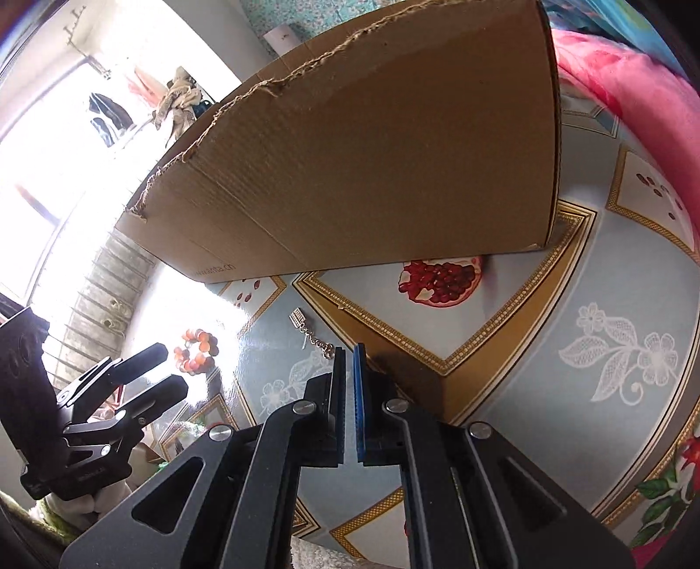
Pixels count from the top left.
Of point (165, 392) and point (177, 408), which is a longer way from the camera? point (177, 408)
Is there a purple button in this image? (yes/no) no
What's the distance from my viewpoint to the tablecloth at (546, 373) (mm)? 83 mm
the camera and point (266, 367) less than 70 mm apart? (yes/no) no
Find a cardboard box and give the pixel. (372, 165)
